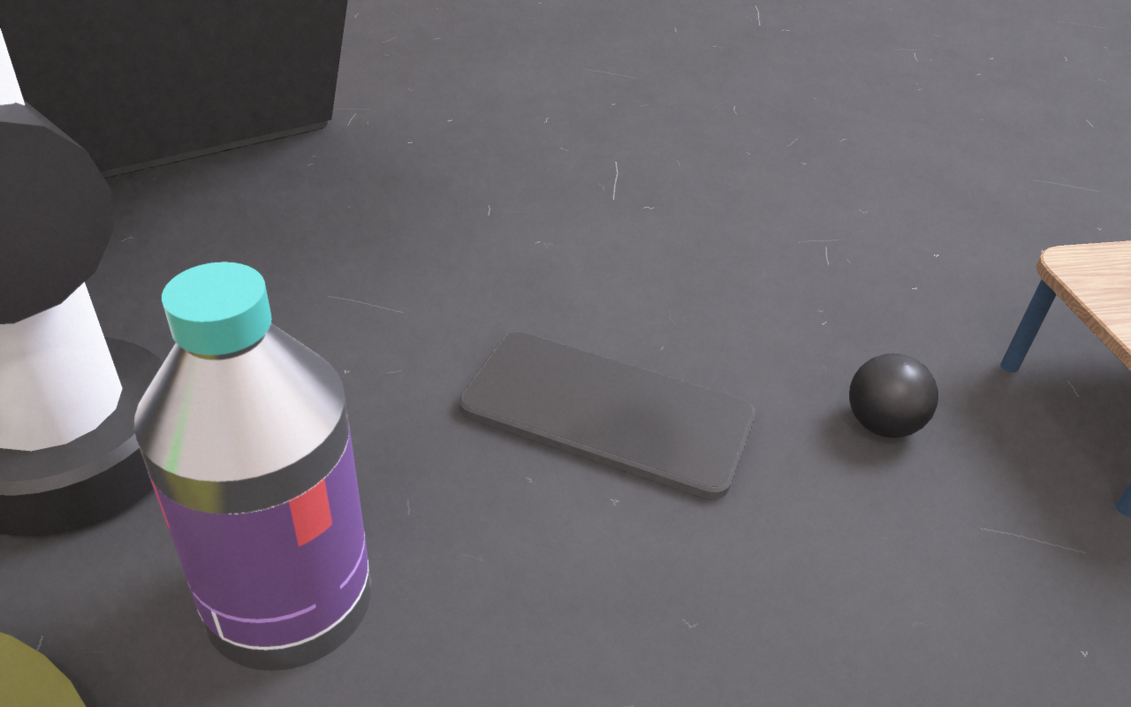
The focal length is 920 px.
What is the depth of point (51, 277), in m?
0.34
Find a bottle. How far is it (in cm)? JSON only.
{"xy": [254, 475], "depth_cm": 29.0}
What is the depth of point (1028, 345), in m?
0.51
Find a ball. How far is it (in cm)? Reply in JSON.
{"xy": [893, 395], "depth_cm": 44.9}
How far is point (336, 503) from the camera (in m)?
0.33
